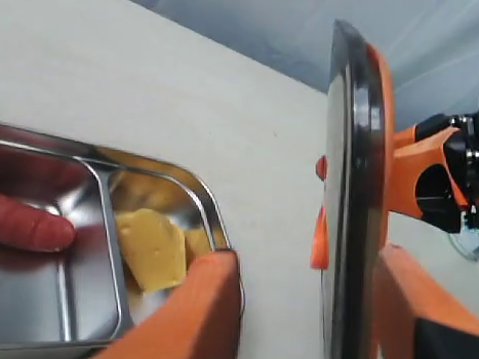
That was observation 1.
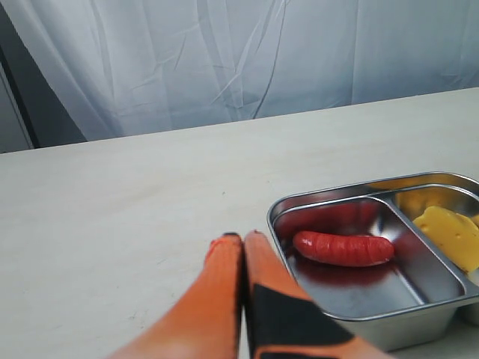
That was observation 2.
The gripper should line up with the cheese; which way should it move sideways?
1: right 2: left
1
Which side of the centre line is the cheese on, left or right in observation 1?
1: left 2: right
1
